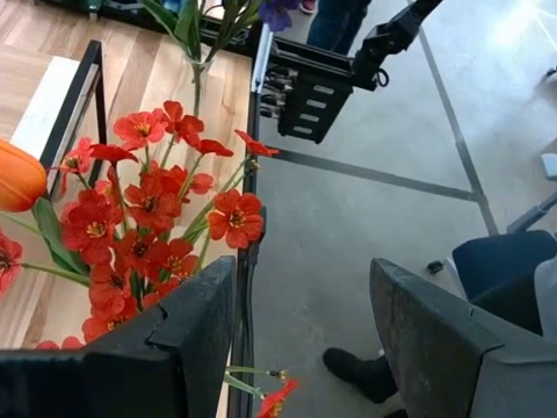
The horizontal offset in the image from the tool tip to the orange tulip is fourteen centimetres to the left.
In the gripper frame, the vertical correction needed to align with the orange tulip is one centimetre up.
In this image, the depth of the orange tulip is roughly eighteen centimetres.
